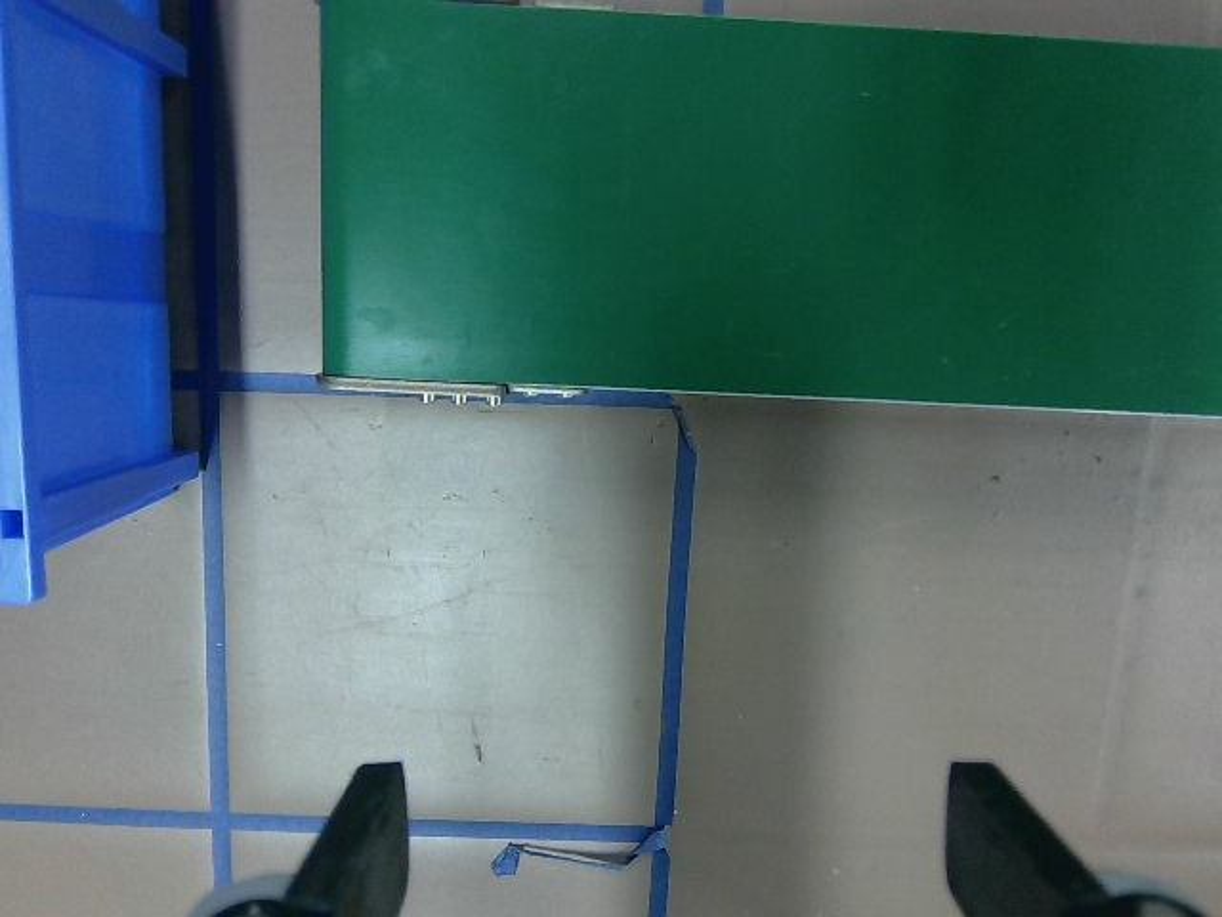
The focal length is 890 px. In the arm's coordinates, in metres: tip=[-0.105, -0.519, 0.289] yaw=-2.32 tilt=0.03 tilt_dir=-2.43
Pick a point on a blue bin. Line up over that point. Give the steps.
Blue bin: pixel (86, 444)
Where the gripper would land: (630, 507)
Gap right in the image ≈ -0.224 m
Gap up in the image ≈ 0.046 m
Image right, in the arm's axes = (cos(yaw), sin(yaw)) = (cos(-2.32), sin(-2.32)) = (-0.681, -0.732)
Image up, in the arm's axes = (-sin(yaw), cos(yaw)) = (0.732, -0.681)
Move = gap right * image right + gap up * image up = -0.224 * (-0.681, -0.732) + 0.046 * (0.732, -0.681) = (0.186, 0.133) m
Target = tip + move = (-0.105, -0.519) + (0.186, 0.133) = (0.081, -0.386) m
Distance to move = sqrt(0.186^2 + 0.133^2) = 0.229 m
Lined up already (within 0.02 m)? 0.229 >= 0.02, so no
